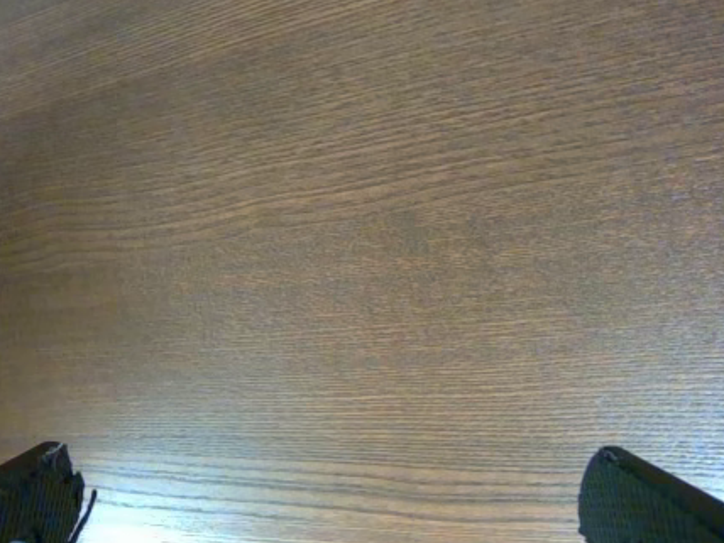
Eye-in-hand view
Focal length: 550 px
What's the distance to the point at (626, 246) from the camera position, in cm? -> 26.0 centimeters.
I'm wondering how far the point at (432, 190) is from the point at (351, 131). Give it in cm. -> 5.4 centimeters.
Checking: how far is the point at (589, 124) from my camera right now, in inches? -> 10.3 inches.
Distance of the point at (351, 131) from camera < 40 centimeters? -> Yes.
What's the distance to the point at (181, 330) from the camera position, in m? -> 0.331 meters.
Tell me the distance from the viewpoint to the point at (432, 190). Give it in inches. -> 11.1 inches.
